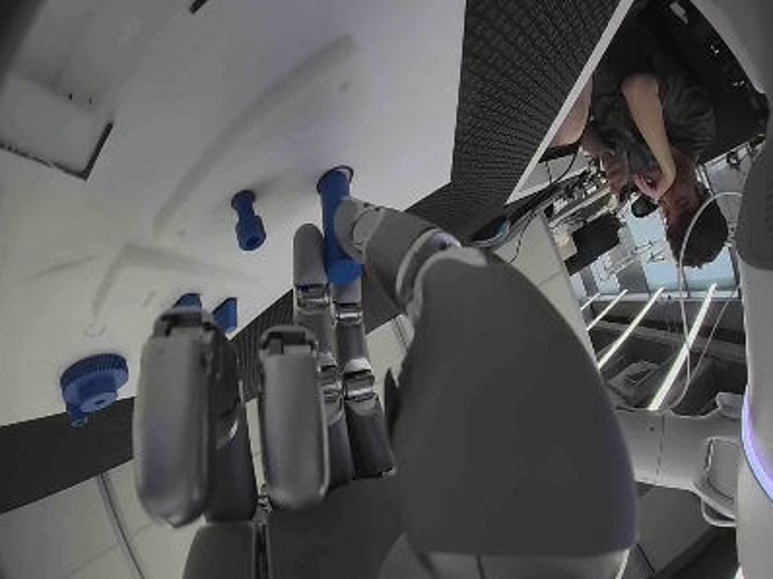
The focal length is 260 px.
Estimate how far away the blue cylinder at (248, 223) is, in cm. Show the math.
Real size ≈ 2.4 cm
Opposite edges: (240, 193), (255, 250)
Size in pixels = √((255 - 240)² + (250 - 193)²) = 59 px
Depth = focal length · real size / size in pixels = 260 · 2.4 / 59 = 10.6 cm
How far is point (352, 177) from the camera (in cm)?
14.6
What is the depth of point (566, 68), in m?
0.143
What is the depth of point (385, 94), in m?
0.103
